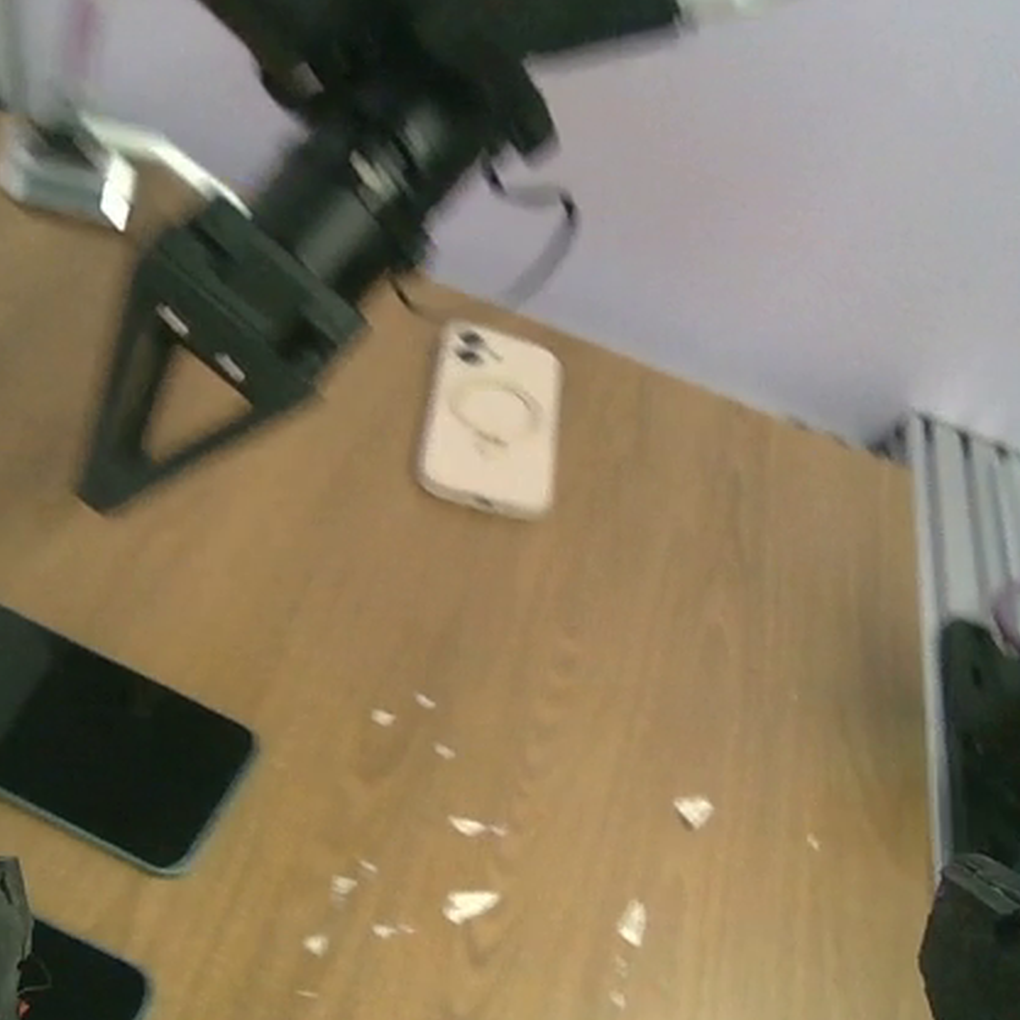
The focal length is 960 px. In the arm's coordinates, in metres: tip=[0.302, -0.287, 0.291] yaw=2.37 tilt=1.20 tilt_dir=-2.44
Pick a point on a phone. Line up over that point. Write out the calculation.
Phone: pixel (37, 720)
Spot straight below the gripper: below the image
Offset right in the image ≈ -0.113 m
Offset up in the image ≈ 0.179 m
Image right, in the arm's axes = (cos(yaw), sin(yaw)) = (cos(2.37), sin(2.37)) = (-0.717, 0.697)
Image up, in the arm's axes = (-sin(yaw), cos(yaw)) = (-0.697, -0.717)
Move = offset right × image right + offset up × image up = -0.113 × (-0.717, 0.697) + 0.179 × (-0.697, -0.717) = (-0.044, -0.207) m
Goal = tip + move = (0.302, -0.287) + (-0.044, -0.207) = (0.258, -0.494) m
Distance to move = √((-0.044)² + (-0.207)²) = 0.212 m
Lined up already (within 0.02 m)? 0.212 ≥ 0.02, so no
